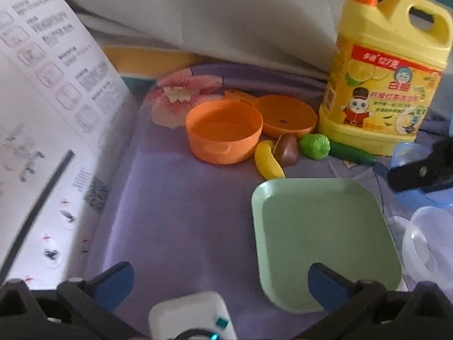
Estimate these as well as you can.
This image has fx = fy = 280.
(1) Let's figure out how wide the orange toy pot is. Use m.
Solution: 0.092 meters
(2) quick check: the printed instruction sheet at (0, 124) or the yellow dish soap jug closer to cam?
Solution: the printed instruction sheet
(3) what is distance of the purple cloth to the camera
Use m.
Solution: 0.264 meters
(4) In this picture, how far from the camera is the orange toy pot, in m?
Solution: 0.345 meters
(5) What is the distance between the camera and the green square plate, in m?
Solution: 0.254 meters
